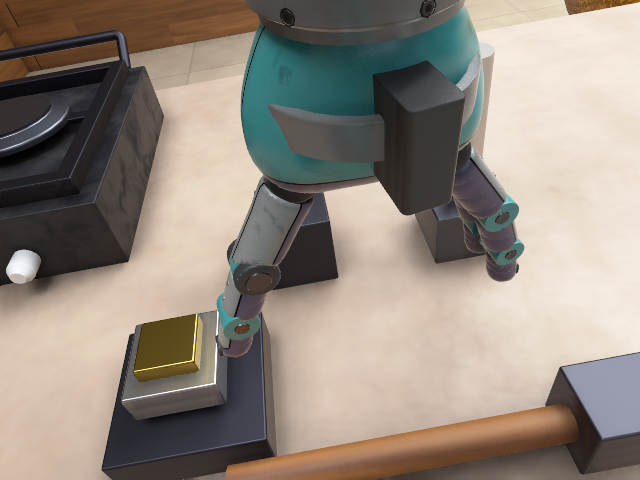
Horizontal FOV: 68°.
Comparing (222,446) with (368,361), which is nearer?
(222,446)

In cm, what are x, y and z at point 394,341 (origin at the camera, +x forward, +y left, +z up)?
(42.9, -6.7, -9.1)

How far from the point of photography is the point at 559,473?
33.3 centimetres

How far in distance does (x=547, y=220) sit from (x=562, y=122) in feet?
0.685

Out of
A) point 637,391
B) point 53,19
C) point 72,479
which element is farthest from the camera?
point 53,19

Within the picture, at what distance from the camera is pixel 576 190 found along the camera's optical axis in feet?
1.784

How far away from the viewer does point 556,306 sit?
0.433m

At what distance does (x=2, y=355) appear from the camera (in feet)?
1.566

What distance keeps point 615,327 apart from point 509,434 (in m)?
0.165

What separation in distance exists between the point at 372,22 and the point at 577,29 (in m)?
0.940

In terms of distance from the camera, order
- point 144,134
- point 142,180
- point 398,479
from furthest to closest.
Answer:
point 144,134
point 142,180
point 398,479

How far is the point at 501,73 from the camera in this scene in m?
0.772

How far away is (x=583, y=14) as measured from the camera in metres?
0.900

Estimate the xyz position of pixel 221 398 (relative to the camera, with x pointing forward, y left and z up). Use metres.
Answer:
(0.341, 0.071, -0.114)

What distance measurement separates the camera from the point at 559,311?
42.9 centimetres

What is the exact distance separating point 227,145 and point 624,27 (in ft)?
2.367

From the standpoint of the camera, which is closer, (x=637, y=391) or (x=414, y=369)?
(x=637, y=391)

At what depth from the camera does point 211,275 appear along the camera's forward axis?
52.1cm

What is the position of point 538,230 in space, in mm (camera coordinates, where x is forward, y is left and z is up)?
(506, -232, 10)

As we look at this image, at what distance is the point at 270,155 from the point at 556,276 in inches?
16.09

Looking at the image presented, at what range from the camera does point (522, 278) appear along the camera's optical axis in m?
0.462

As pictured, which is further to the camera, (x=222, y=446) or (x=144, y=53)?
(x=144, y=53)

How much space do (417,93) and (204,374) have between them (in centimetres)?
28.3
